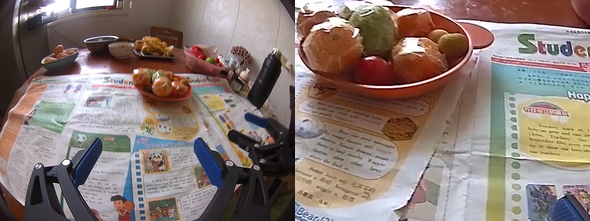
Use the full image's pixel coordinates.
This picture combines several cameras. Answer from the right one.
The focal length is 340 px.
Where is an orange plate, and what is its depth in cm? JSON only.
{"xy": [395, 92], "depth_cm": 23.5}
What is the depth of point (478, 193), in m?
0.192
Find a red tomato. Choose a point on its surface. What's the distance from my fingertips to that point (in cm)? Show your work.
Where the fingertips would meet: at (418, 198), depth ~ 12.9 cm
Red tomato: at (373, 70), depth ~ 24.7 cm
Forward = object depth - fingertip depth = 24.7 - 12.9 = 11.8 cm
Right of the fingertips ~ -3.2 cm
Down from the fingertips ~ -6.2 cm
Distance = sqrt(forward**2 + right**2 + down**2) = sqrt(11.8**2 + (-3.2)**2 + (-6.2)**2) = 13.7 cm
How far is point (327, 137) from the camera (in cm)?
23.2
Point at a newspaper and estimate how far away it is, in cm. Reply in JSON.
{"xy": [585, 128], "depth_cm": 22.8}
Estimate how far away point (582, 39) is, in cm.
30.9
